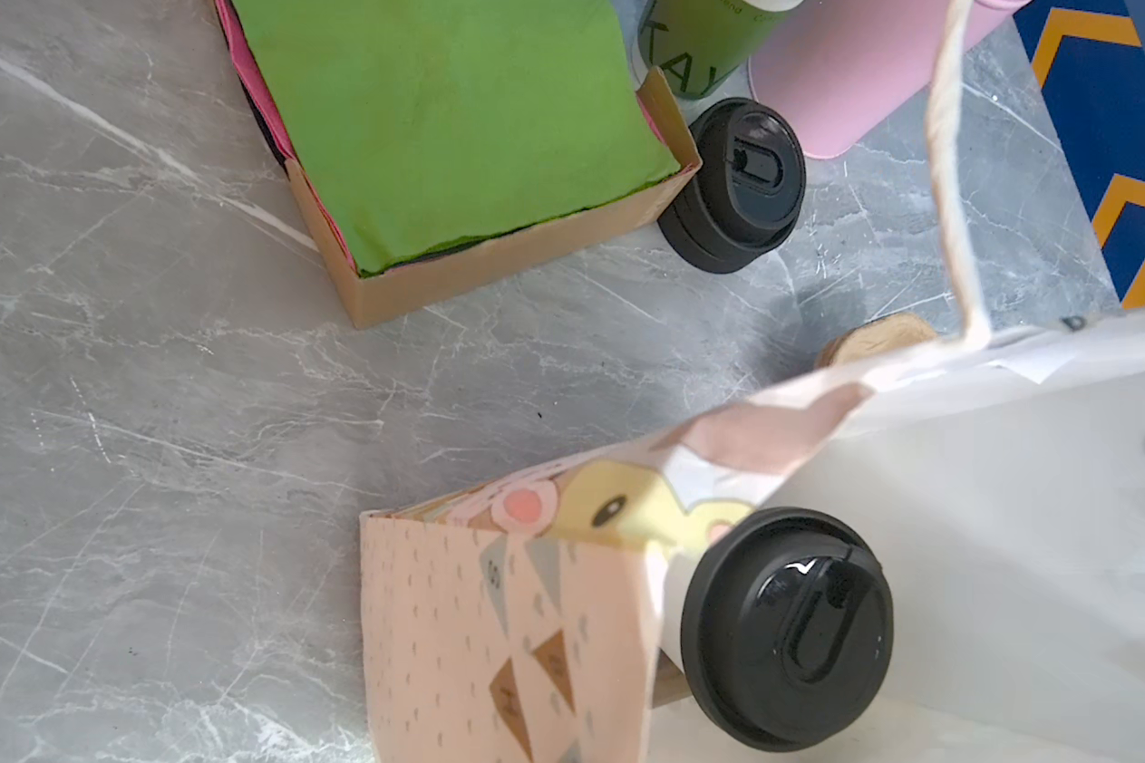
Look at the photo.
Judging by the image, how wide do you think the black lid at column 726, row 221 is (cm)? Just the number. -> 6.7
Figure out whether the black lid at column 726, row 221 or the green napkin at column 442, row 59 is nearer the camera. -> green napkin
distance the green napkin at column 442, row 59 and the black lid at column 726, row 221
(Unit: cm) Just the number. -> 17.9
